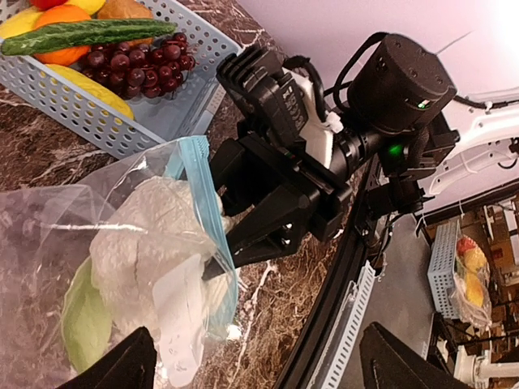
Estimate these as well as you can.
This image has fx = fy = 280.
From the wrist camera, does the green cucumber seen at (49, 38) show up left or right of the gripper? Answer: Left, as far as I can tell.
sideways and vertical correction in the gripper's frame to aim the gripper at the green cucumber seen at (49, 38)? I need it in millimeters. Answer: Move 176mm to the left and 142mm up.
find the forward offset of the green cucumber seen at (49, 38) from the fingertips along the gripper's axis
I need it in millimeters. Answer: The green cucumber seen at (49, 38): 143mm.
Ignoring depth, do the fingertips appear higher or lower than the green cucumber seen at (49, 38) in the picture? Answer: The fingertips are lower in the picture.
